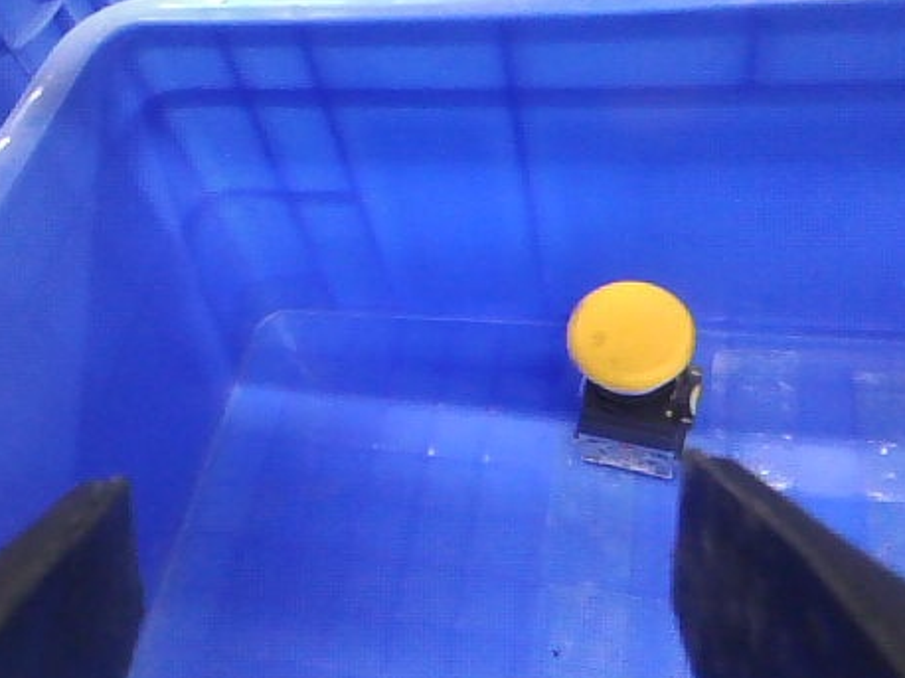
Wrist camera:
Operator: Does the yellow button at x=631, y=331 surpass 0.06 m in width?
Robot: nope
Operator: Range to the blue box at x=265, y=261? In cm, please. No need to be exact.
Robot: 39 cm
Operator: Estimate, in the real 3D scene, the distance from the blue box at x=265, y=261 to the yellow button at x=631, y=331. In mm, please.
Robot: 162 mm
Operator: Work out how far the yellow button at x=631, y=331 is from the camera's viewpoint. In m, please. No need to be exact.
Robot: 0.29 m
